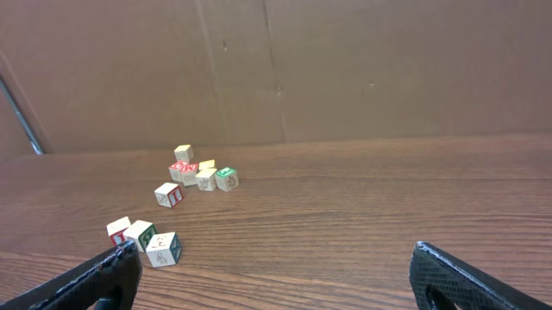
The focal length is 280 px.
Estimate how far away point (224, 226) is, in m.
0.411
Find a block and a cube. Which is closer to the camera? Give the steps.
Block: at (164, 250), depth ~ 34.3 cm
Cube: at (169, 195), depth ~ 47.0 cm
Compare the depths: 34.3 < 47.0
Closer to the camera: block
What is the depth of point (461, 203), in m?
0.374
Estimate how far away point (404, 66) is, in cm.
52.3
